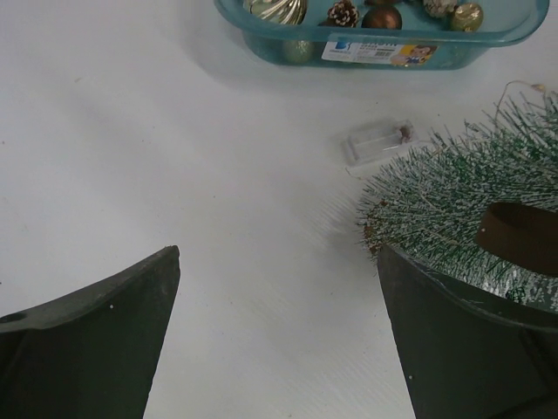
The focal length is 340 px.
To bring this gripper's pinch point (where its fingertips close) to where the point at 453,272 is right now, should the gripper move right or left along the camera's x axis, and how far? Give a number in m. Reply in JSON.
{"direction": "right", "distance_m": 0.119}

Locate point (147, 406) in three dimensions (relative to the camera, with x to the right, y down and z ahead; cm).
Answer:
(-12.4, 17.9, 31.1)

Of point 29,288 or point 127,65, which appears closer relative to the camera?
point 29,288

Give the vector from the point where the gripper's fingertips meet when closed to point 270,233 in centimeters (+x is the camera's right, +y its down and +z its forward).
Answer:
(-1.0, 0.5, 21.5)

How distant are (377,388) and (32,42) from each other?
1.825 ft

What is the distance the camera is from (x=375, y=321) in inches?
13.57

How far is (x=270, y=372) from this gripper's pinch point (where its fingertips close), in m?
0.22

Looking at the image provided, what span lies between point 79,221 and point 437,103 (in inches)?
17.23

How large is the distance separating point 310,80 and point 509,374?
407 mm

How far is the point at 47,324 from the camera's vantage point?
0.225 ft

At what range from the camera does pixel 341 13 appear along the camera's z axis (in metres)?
0.41

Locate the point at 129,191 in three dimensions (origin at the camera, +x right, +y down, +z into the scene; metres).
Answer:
(-0.166, -0.022, 0.369)

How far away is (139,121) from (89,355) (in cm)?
36.3

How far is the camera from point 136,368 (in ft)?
0.34

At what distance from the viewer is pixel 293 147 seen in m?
0.40

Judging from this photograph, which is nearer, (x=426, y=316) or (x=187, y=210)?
(x=426, y=316)

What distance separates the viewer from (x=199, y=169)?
38.1 cm

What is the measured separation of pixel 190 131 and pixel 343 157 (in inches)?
7.06

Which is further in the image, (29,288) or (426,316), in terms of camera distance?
(29,288)

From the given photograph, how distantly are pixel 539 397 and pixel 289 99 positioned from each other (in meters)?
0.39

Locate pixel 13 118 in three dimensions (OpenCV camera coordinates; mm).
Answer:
(-307, -107, 385)

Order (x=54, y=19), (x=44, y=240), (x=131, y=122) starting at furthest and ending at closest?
(x=54, y=19) > (x=131, y=122) > (x=44, y=240)

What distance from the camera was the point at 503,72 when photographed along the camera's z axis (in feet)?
1.45

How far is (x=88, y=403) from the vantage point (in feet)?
0.26

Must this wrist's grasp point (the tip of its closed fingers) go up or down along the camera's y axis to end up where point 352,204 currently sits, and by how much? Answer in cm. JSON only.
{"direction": "up", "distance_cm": 2.6}

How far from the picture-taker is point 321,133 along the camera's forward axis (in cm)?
40.2

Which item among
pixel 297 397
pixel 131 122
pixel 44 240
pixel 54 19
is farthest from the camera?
pixel 54 19
